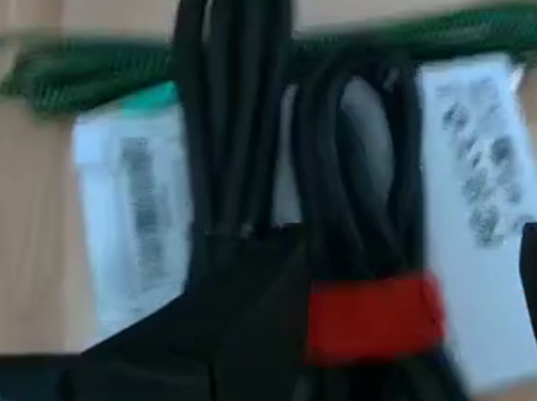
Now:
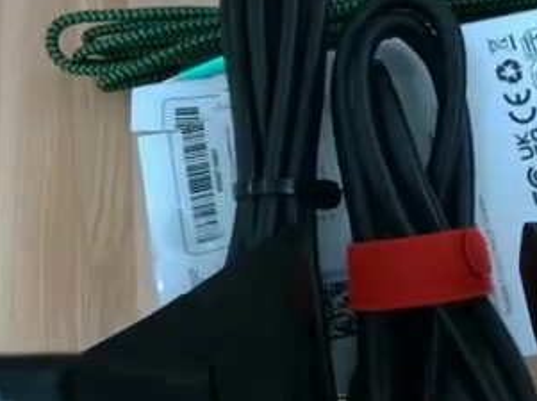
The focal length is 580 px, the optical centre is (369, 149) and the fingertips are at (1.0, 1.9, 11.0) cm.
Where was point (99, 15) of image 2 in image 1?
[36, 39]
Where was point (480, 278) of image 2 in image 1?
[435, 323]
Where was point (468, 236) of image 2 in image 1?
[425, 281]
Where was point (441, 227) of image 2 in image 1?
[399, 272]
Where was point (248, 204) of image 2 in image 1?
[204, 245]
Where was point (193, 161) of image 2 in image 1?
[139, 194]
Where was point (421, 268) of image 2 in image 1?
[380, 312]
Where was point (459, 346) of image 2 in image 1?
[413, 384]
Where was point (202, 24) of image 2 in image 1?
[149, 54]
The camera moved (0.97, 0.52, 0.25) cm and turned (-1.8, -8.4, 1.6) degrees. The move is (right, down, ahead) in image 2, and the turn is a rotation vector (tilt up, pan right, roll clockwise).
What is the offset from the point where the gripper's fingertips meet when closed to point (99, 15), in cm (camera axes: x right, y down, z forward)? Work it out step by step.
In image 1: (36, 39)
Lens distortion: small
Without the rotation = (36, 39) rotated by (1.8, 8.4, -1.6) degrees = (136, 36)
Parallax in x = 136 - 99 = 37 px
Pixels from centre = 136 - 369 = -233 px
Depth = (focal length · move right - pixels from centre · move ahead) / parallax = (580 · 0.97 - (-233) · 0.25) / 37 = (562.6 - (-58.25)) / 37 = 620.85 / 37 = 16.8 cm
Right of the camera = (x - centre x) · depth / focal length = (99 - 369) · 16.8 / 580 = -7.8 cm
Down from the camera = (y - centre y) · depth / focal length = (15 - 149) · 16.8 / 580 = -3.9 cm
Offset = (right, down, depth) - fingertips = (-7.8, -3.9, 16.8) - (1.0, 1.9, 11.0) = (-8.8, -5.8, 5.8) cm
Would the fingertips close on that exact spot? no
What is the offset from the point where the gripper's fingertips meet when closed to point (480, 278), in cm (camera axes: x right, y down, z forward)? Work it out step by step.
In image 1: (435, 323)
Lens distortion: small
Without the rotation = (435, 323) rotated by (1.8, 8.4, -1.6) degrees = (527, 305)
Parallax in x = 527 - 480 = 47 px
Pixels from centre = 527 - 369 = 158 px
Depth = (focal length · move right - pixels from centre · move ahead) / parallax = (580 · 0.97 - 158 · 0.25) / 47 = (562.6 - 39.5) / 47 = 523.1 / 47 = 11.1 cm
Right of the camera = (x - centre x) · depth / focal length = (480 - 369) · 11.1 / 580 = 2.1 cm
Down from the camera = (y - centre y) · depth / focal length = (278 - 149) · 11.1 / 580 = 2.5 cm
Offset = (right, down, depth) - fingertips = (2.1, 2.5, 11.1) - (1.0, 1.9, 11.0) = (1.1, 0.6, 0.1) cm
Would the fingertips close on that exact spot? yes
